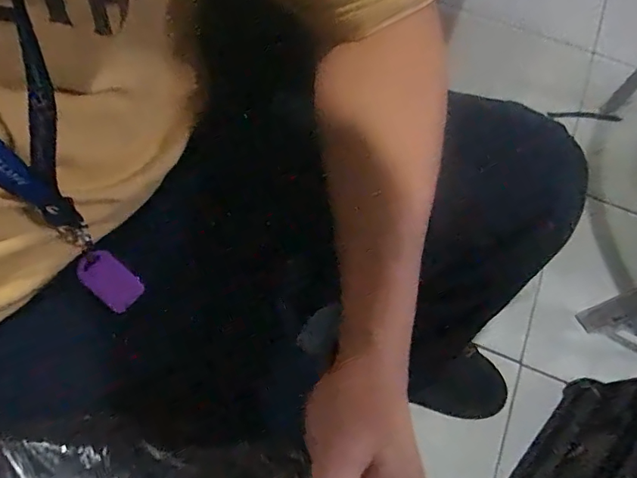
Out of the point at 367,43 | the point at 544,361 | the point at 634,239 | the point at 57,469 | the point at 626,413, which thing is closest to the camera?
the point at 57,469

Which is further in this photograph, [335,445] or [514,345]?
[514,345]

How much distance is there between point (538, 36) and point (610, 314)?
28.35 inches

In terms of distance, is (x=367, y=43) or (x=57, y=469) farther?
(x=367, y=43)

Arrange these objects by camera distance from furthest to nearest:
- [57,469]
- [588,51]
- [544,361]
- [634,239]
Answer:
1. [588,51]
2. [634,239]
3. [544,361]
4. [57,469]

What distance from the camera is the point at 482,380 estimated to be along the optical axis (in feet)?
2.859

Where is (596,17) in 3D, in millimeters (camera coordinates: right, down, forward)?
(679, -543, 1184)

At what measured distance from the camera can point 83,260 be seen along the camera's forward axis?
35.0 cm

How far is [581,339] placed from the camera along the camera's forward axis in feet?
2.973

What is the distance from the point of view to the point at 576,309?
939 mm

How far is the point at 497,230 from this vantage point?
21.23 inches

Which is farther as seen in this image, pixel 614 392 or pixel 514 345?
pixel 514 345

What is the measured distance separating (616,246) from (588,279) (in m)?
0.108

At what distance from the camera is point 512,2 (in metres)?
1.264

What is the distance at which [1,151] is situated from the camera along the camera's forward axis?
23.3cm

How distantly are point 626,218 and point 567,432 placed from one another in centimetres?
52.3

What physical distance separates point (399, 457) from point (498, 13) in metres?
1.324

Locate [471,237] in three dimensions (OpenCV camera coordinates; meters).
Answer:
(0.177, -0.002, 0.561)

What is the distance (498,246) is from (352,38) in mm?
308

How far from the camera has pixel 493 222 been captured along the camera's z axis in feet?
1.773

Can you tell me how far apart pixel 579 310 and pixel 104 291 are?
893 mm

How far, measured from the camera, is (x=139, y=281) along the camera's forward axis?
36.1cm

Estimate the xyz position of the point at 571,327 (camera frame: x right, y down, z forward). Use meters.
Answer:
(0.478, 0.167, 0.915)
